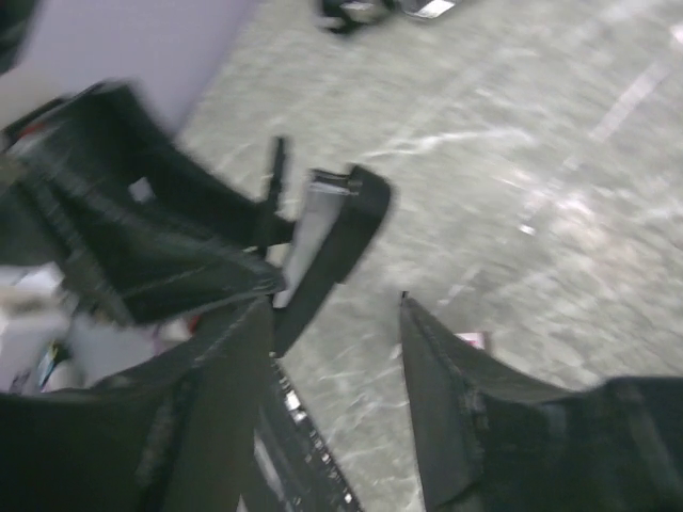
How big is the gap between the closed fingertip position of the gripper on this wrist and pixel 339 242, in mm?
66

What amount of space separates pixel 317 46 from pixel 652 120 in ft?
1.193

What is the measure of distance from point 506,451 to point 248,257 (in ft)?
0.573

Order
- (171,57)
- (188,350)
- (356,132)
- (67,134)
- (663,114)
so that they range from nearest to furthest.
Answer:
(188,350), (67,134), (663,114), (356,132), (171,57)

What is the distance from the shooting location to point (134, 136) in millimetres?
214

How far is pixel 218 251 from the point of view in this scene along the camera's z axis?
0.667 feet

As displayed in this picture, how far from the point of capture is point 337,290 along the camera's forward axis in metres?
0.407

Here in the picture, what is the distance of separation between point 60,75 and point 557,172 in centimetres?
62.4

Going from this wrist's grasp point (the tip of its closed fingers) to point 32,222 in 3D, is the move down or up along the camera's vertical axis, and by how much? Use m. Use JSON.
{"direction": "up", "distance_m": 0.032}

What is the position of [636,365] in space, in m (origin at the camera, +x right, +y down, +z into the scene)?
(0.177, 0.069, 0.256)

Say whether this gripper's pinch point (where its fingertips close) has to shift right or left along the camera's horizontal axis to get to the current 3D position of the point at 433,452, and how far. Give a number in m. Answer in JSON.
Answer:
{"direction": "right", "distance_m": 0.024}

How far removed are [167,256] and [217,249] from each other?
0.92 inches

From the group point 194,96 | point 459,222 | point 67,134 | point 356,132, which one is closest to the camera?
point 67,134

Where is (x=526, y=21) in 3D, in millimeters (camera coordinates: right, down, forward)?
(147, -193, 345)

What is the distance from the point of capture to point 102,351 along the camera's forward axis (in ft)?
2.135

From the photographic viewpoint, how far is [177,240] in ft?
0.636

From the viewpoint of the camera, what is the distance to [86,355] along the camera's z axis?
0.679m

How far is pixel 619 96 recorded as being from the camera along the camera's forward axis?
292 mm

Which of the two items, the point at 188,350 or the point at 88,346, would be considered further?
the point at 88,346

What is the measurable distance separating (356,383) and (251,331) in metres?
0.270

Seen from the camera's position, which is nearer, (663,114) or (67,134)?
(67,134)

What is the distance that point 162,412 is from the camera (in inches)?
2.65

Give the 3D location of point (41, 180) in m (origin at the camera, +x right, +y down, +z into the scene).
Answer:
(-0.123, -0.029, 0.166)

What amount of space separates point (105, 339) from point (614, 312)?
2.249ft

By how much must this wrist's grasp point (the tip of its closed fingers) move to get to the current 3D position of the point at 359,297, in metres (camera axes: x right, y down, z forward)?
(0.014, 0.022, 0.241)

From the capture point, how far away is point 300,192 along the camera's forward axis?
46.5 cm

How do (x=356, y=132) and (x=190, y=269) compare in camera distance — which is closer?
(x=190, y=269)
